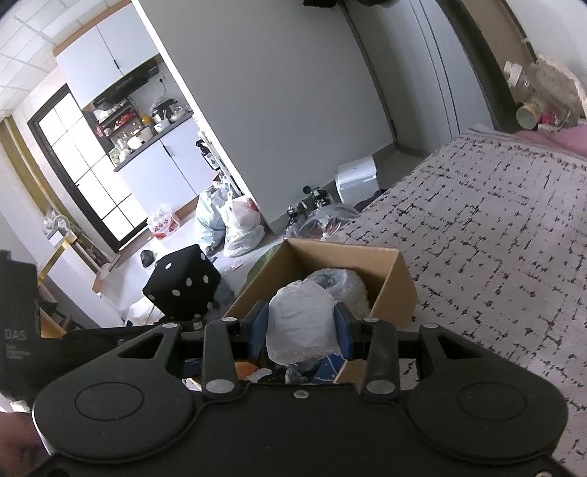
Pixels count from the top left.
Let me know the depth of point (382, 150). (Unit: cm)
~150.8cm
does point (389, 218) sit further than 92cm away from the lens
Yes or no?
no
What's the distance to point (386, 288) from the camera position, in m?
~0.220m
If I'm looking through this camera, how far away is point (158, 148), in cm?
~201.5cm
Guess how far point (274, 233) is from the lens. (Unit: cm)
~142.5cm
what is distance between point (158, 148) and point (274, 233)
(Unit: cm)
~144.3cm
